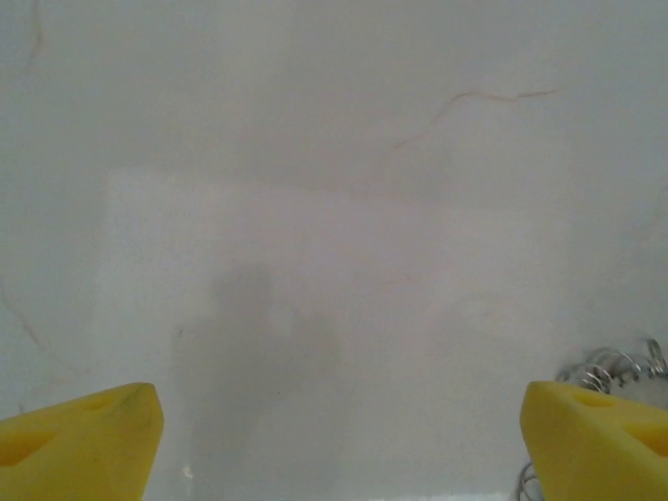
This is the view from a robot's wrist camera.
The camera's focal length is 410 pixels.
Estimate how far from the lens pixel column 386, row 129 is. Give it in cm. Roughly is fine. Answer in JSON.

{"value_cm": 23}

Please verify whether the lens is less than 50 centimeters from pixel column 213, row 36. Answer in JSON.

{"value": true}

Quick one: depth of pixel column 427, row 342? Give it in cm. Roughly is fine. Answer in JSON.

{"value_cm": 22}

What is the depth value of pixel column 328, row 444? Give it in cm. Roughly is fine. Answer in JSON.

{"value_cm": 21}

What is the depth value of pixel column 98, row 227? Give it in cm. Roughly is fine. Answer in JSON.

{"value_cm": 19}

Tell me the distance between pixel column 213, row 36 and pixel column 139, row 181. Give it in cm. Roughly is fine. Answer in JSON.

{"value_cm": 9}

